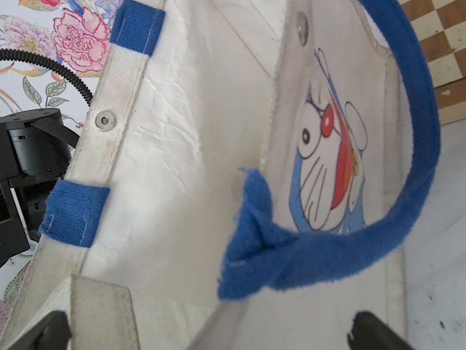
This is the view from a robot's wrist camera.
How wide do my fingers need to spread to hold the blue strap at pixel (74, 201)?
That'd be about 36 millimeters.
